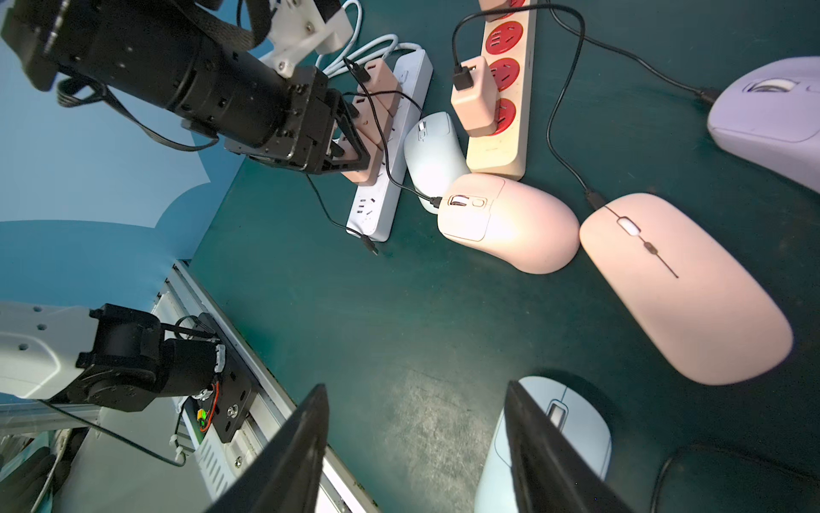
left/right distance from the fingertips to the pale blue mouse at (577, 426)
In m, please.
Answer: Right by 0.097 metres.
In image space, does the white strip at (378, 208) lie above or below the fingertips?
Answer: Above.
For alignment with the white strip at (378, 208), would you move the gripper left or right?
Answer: Left.
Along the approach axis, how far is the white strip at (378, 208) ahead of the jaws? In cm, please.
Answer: 23.1 centimetres.
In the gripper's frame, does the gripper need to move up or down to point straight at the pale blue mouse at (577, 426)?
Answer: Down.
